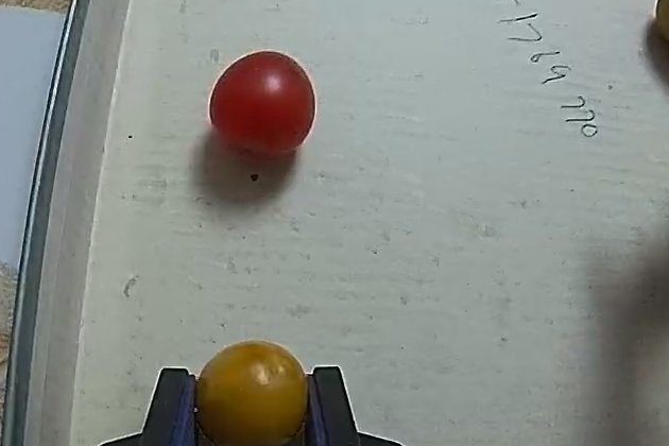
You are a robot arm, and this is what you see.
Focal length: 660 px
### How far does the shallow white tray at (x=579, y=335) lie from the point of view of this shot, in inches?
5.4 inches

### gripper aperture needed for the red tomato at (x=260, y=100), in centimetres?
2.2 centimetres

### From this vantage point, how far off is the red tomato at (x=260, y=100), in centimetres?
13.4 centimetres

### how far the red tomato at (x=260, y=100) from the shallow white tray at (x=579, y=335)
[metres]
0.091 metres

